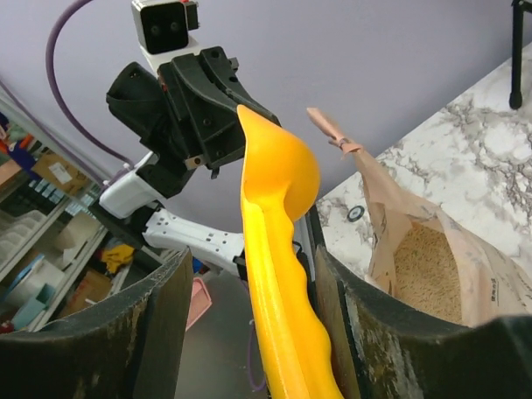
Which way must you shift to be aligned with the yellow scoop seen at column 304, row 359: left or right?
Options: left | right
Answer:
right
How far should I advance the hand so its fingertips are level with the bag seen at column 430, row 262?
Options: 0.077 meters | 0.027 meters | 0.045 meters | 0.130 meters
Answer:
0.130 meters
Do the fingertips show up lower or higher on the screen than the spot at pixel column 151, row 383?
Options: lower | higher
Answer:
higher
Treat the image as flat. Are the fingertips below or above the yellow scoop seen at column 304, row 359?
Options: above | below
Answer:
above
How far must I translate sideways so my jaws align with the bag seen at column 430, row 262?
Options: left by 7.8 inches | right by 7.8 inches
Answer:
right by 7.8 inches
